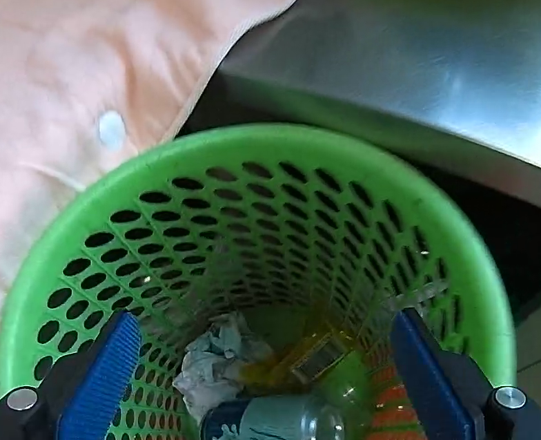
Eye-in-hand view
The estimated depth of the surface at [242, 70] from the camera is 24.4 cm.
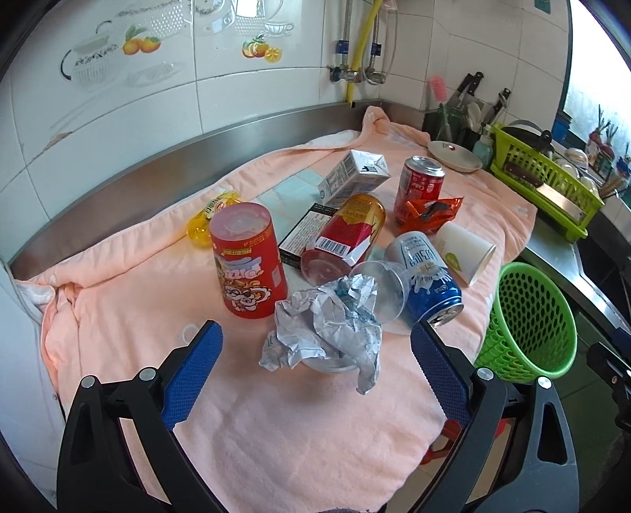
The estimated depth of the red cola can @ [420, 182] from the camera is 31.4 cm.
